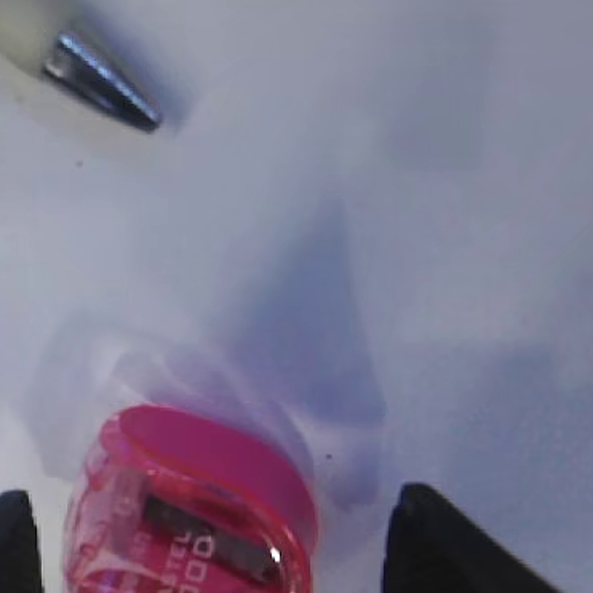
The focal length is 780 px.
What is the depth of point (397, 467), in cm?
12.8
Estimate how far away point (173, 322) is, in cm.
12.6
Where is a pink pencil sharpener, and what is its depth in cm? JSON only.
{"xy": [187, 557], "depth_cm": 12.0}
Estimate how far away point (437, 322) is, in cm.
11.7
